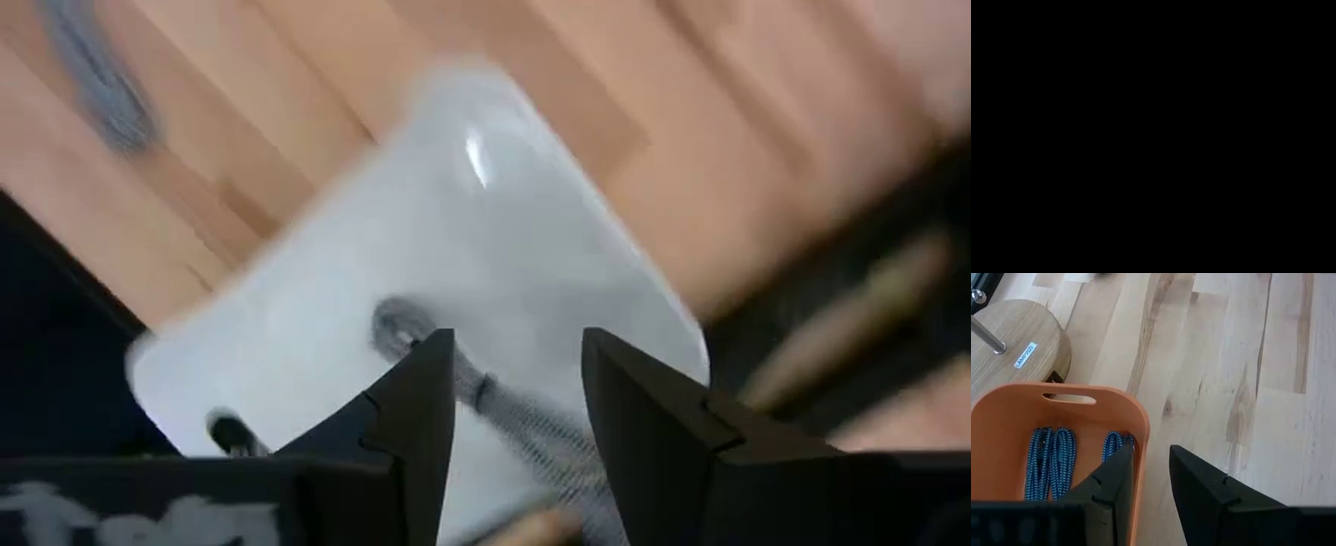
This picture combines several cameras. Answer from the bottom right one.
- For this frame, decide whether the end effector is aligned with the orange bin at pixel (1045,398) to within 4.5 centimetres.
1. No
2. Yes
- 1.
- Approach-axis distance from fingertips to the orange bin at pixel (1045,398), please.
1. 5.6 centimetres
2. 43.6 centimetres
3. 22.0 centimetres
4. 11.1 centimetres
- 4.
